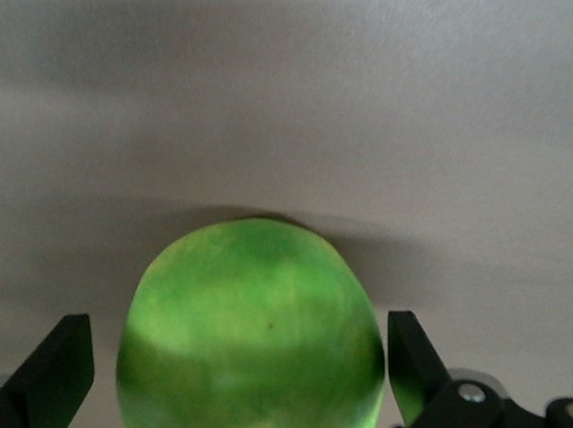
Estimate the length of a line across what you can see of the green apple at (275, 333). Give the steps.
Real size: about 7.1 cm
Endpoints: (124, 333), (378, 333)
Size in the image = 378 - 124 = 254 px
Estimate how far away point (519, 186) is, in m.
0.17
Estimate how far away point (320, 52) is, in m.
0.16
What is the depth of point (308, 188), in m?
0.17
